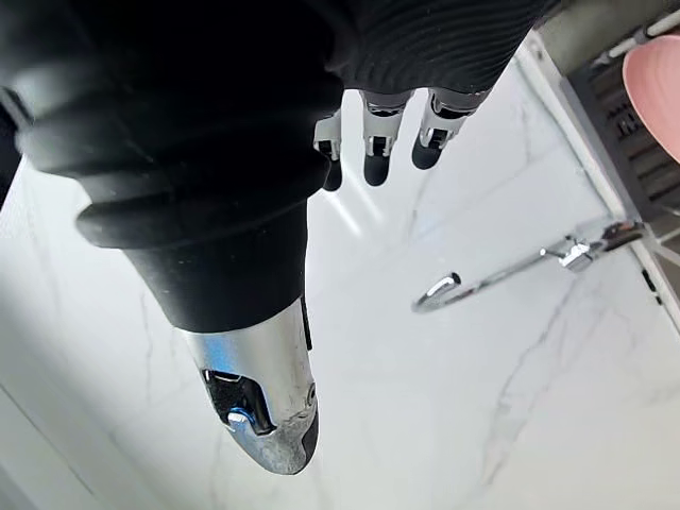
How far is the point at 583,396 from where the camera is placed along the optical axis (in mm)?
634

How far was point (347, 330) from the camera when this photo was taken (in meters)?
0.77

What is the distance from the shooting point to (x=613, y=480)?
659mm

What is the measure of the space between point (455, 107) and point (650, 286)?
2.134 feet

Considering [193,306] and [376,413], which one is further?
[376,413]

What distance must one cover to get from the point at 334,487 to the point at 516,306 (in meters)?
0.70

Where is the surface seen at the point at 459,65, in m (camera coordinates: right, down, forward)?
(0.036, -0.057, 0.091)

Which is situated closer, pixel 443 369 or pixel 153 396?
pixel 443 369

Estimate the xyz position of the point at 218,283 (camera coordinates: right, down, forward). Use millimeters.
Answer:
(-21, 3, 60)

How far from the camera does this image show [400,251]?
683mm

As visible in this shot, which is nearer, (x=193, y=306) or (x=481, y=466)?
(x=193, y=306)

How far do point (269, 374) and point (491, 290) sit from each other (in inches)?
25.78

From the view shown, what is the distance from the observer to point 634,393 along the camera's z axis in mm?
600

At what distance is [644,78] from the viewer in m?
0.25

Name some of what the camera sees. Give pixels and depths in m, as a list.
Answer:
- faucet [509, 272]: 0.617 m

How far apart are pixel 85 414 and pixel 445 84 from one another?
5.006 ft

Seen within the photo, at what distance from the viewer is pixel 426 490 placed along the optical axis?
31.89 inches

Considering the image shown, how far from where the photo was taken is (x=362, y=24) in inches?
2.55
